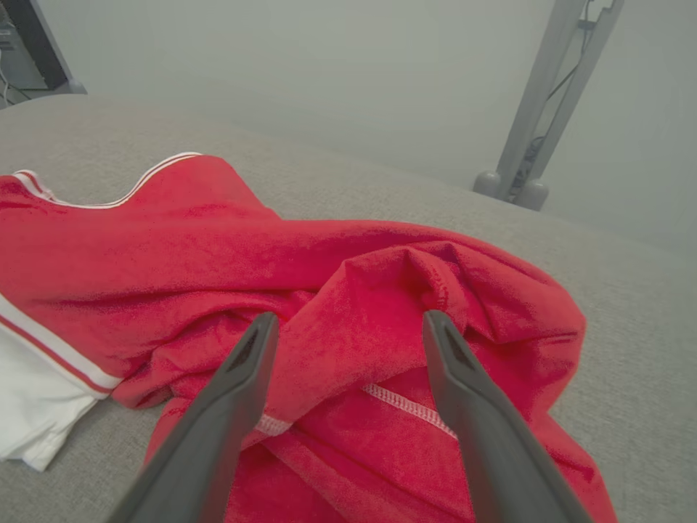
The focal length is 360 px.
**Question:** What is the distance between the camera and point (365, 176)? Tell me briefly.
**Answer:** About 35.3 cm from the camera.

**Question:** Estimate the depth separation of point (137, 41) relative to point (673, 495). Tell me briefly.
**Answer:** 56.0 cm farther.

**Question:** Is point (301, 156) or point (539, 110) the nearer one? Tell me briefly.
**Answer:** The nearer one is point (301, 156).

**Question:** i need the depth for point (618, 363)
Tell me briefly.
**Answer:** It's about 21.1 cm away.

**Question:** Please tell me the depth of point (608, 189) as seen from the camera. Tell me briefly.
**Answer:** 54.3 cm or so.

